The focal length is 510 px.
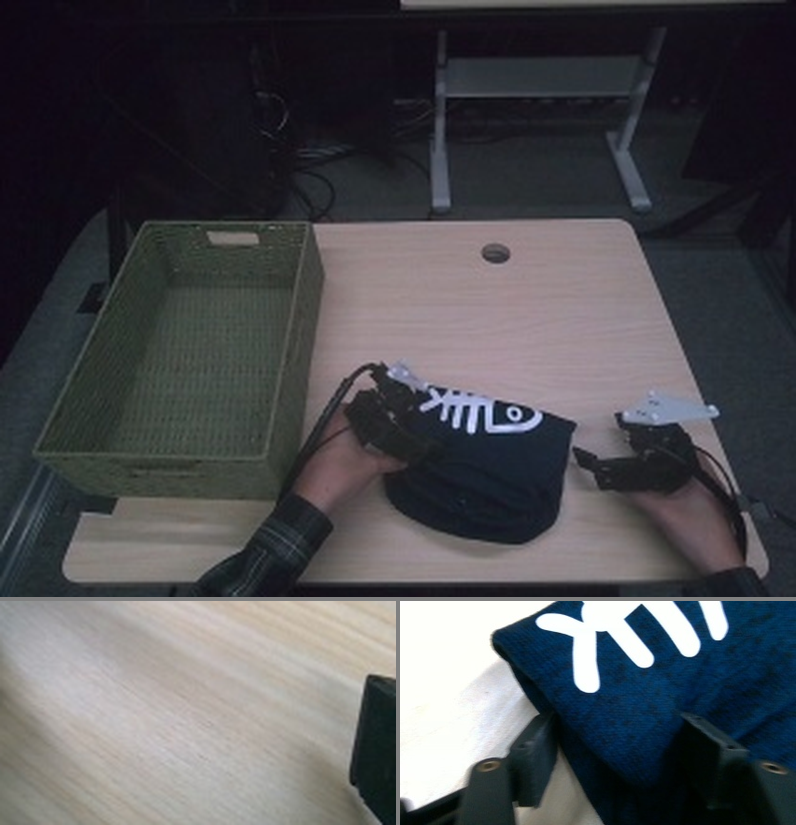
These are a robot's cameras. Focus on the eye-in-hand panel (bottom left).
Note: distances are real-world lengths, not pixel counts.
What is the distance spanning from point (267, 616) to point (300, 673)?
0.057 feet

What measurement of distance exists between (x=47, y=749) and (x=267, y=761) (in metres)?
0.048

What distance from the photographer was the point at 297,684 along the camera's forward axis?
12.4 cm

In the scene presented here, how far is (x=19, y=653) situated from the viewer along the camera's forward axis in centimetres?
11.6

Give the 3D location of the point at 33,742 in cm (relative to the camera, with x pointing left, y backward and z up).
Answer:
(3.6, -10.8, -0.7)

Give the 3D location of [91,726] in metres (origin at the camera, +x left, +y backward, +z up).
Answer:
(0.024, -0.111, -0.003)

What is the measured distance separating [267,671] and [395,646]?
1.32 inches

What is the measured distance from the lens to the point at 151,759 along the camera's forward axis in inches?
4.36

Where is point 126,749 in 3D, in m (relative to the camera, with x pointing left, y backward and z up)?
(0.016, -0.111, -0.008)

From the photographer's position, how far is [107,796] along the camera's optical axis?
0.347 feet

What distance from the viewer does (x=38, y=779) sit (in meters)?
0.105

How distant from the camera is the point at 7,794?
102 mm

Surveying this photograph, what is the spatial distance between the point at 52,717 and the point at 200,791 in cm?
3.6

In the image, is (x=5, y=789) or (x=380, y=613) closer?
(x=5, y=789)

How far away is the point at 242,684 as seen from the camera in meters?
0.122

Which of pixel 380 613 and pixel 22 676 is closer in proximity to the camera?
pixel 22 676

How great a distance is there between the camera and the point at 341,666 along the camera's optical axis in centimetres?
12.8

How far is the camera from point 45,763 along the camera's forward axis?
0.349 ft
